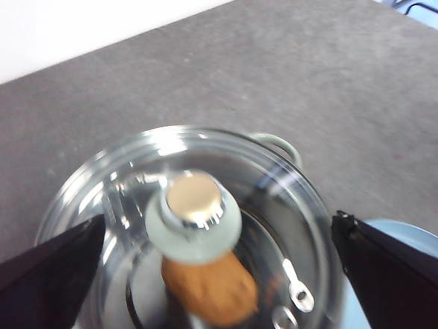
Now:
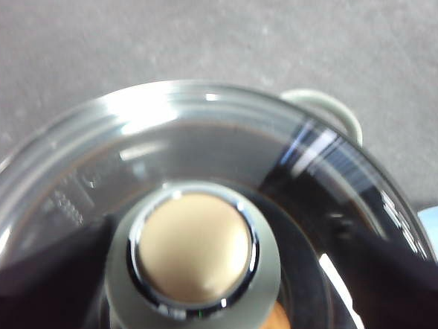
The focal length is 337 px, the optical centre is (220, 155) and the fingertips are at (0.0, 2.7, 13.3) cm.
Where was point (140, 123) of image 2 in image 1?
[160, 152]
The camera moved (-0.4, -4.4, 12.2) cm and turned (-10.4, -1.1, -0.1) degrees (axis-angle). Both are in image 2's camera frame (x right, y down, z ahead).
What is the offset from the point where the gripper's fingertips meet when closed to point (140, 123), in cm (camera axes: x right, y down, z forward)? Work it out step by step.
Match in image 1: (160, 152)
Lens distortion: small
With the camera's turn undone = (160, 152) rotated by (10.4, 1.1, 0.1) degrees = (166, 90)
Parallax in y = 90 − 123 = -33 px
Pixels from centre = 90 − 155 = -65 px
Depth = (focal length × move down − pixels from centre × move ahead) ÷ parallax = (337 × (-4.4) − (-65) × 12.2) ÷ (-33) = (-1482.8 − (-793)) ÷ (-33) = -689.8 ÷ (-33) = 20.9 cm
Right of the camera = (x − centre x) × depth ÷ focal length = (140 − 220) × 20.9 ÷ 337 = -5.0 cm
Down from the camera = (y − centre y) × depth ÷ focal length = (123 − 155) × 20.9 ÷ 337 = -2.0 cm
Offset = (right, down, depth) − fingertips = (-5.0, -2.0, 20.9) − (0.0, 2.7, 13.3) = (-5.0, -4.7, 7.6) cm
Between the fingers? no
